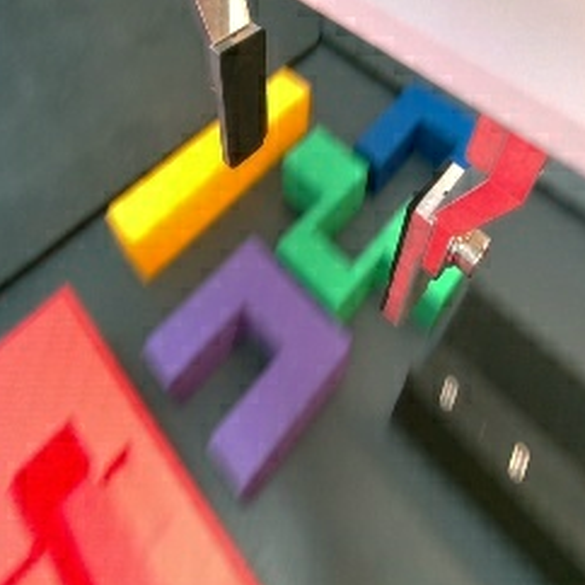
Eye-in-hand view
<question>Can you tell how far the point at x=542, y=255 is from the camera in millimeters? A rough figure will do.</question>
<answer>321</answer>
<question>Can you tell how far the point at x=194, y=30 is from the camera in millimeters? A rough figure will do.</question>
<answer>369</answer>
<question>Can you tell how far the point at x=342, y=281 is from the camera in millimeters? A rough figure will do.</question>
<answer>273</answer>
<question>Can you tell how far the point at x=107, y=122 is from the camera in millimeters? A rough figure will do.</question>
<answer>334</answer>
